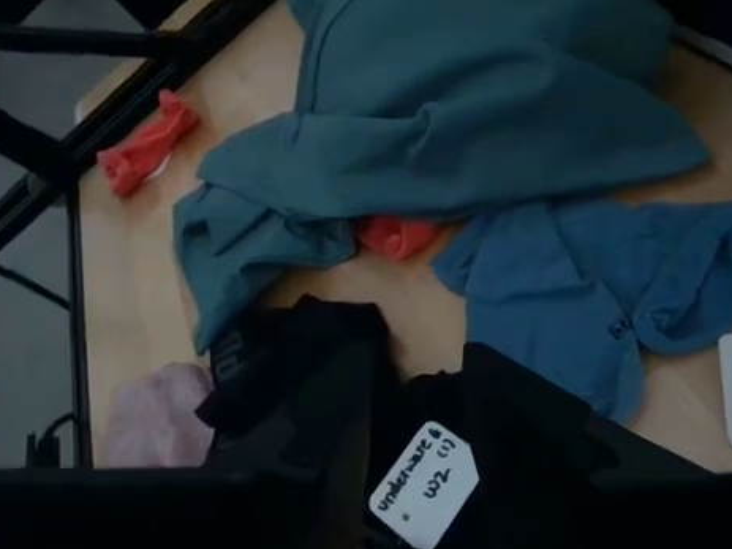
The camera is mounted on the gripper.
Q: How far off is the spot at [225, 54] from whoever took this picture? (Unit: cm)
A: 59.8 cm from the camera.
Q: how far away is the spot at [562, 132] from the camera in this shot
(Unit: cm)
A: Somewhere near 25.6 cm.
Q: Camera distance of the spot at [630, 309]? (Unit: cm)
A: That's 24.7 cm.
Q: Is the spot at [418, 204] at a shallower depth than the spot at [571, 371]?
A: No
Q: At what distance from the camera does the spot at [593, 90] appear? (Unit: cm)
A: 24.2 cm from the camera.
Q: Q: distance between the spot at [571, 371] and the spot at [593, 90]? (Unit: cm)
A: Roughly 13.4 cm.
